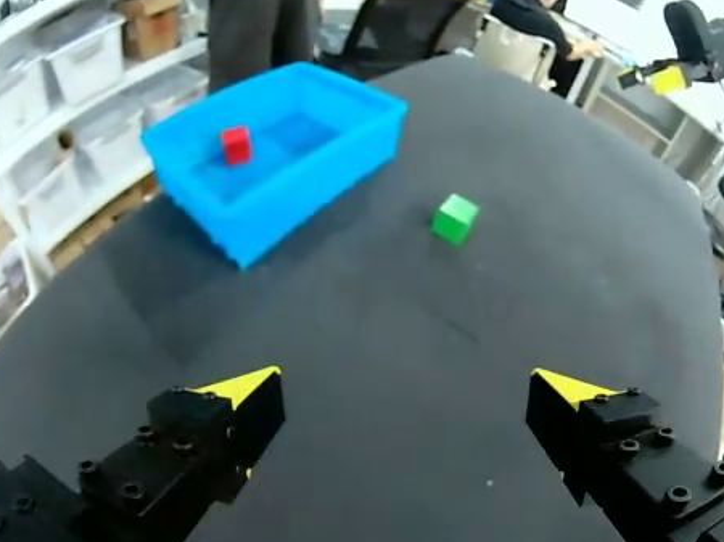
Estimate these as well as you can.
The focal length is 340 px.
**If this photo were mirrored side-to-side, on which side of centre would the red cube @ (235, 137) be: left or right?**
Right.

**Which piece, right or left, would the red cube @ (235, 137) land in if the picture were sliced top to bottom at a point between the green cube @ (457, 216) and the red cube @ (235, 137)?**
Left.

